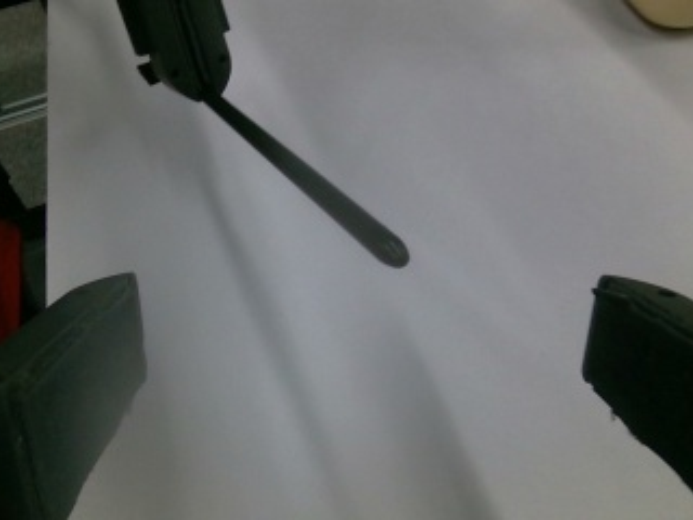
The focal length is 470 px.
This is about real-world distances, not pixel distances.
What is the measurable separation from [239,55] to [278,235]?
12.2 cm

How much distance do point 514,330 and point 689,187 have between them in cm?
10.4

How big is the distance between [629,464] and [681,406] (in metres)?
0.099

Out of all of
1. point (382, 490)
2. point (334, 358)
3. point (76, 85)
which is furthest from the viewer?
point (76, 85)

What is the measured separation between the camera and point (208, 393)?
0.171m

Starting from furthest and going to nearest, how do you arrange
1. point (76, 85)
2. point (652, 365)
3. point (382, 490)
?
point (76, 85) → point (382, 490) → point (652, 365)

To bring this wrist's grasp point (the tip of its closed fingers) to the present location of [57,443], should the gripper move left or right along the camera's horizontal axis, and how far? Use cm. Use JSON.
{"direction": "left", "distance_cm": 4.2}

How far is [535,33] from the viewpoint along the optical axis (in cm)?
25.6

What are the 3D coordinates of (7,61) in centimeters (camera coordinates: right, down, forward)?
(-98.1, -57.4, 129.5)

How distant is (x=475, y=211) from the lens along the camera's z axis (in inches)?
8.06

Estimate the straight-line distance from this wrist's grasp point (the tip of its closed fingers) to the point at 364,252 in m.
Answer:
0.085

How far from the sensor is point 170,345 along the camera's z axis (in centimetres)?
18.0

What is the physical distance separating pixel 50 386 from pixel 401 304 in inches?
5.50

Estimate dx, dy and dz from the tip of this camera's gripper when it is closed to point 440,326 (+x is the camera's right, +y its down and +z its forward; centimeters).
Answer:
(3.3, 1.9, 6.8)

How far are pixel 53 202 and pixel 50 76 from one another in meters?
0.094

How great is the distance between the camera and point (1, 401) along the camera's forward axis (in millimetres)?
52

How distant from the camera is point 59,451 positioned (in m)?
0.062

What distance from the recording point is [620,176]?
210mm

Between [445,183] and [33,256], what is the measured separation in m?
0.261

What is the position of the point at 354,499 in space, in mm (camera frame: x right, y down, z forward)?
(2, 78, 154)

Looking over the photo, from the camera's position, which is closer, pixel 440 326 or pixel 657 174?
pixel 440 326

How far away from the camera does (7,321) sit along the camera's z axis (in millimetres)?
252

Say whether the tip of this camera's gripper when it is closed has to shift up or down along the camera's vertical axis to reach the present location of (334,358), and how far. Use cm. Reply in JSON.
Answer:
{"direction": "down", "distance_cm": 3.0}

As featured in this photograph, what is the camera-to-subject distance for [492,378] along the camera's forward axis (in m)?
0.171

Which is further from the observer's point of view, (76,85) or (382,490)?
(76,85)

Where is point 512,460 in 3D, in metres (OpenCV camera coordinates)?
(0.054, 0.066, 0.158)

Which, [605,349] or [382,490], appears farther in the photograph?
[382,490]
